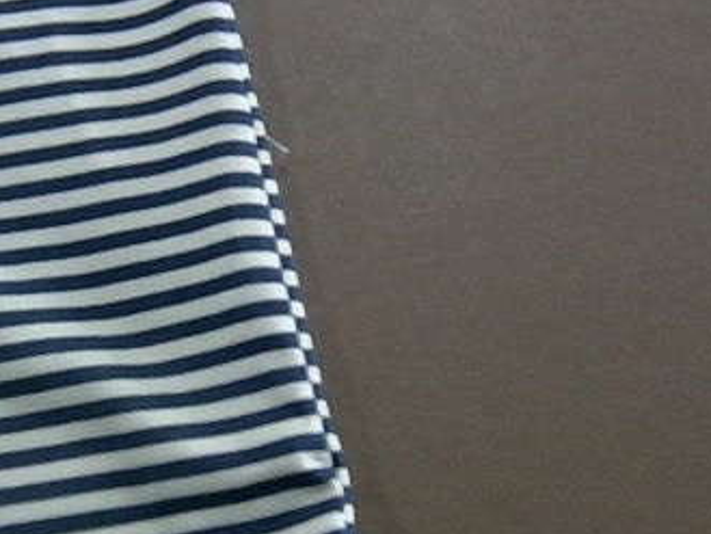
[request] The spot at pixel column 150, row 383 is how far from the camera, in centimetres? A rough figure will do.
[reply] The depth is 17cm.
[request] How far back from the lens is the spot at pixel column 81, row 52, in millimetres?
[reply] Roughly 196mm from the viewpoint.
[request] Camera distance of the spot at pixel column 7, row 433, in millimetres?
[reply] Close to 171mm.
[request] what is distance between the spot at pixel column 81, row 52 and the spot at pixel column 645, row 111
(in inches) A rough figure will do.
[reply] Approximately 4in.
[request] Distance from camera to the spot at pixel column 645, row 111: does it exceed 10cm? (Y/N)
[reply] Y
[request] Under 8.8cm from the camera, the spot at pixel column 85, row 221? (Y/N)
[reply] N
